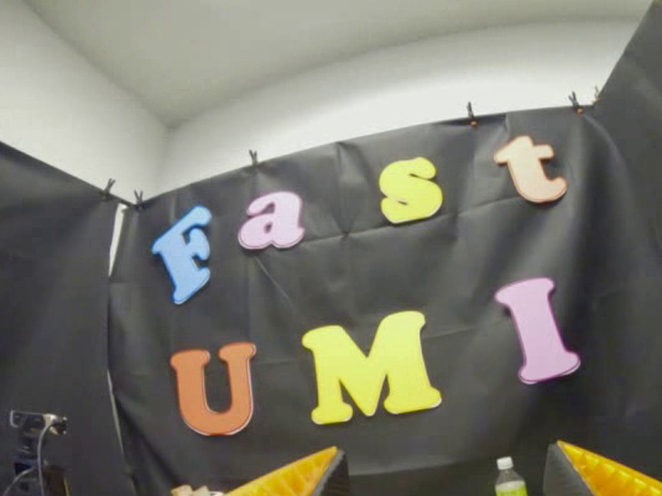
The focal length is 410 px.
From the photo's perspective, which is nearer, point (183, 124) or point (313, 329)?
point (313, 329)

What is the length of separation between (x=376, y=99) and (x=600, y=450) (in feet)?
6.935

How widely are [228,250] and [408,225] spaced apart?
63.6 cm

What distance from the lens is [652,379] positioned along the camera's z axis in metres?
0.695

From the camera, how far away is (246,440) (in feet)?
3.339

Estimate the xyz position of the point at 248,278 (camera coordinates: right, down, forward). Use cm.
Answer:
(-27.7, 10.8, 128.9)

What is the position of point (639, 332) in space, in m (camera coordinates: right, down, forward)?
(0.775, 0.228, 0.764)

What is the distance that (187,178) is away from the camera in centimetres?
244.0

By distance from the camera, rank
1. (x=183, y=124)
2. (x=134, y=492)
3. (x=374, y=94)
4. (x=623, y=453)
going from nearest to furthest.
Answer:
(x=623, y=453) → (x=134, y=492) → (x=374, y=94) → (x=183, y=124)

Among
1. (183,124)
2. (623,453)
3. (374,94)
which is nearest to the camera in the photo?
(623,453)

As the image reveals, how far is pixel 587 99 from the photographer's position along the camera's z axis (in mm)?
1203

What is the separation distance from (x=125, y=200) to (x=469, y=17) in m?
2.332

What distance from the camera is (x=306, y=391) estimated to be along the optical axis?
3.471 feet

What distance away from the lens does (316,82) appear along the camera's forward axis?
2.409 m

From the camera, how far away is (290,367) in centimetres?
110.5

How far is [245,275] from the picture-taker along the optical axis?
1.301m

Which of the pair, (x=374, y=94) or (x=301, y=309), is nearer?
(x=301, y=309)

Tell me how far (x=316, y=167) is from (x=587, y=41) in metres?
1.984

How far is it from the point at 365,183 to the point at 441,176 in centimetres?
25.5

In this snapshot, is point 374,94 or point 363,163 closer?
point 363,163

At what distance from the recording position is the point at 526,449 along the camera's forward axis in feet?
2.496

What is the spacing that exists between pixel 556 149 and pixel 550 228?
35.8cm

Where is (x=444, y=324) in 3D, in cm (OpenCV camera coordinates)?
(30.4, 23.4, 101.7)
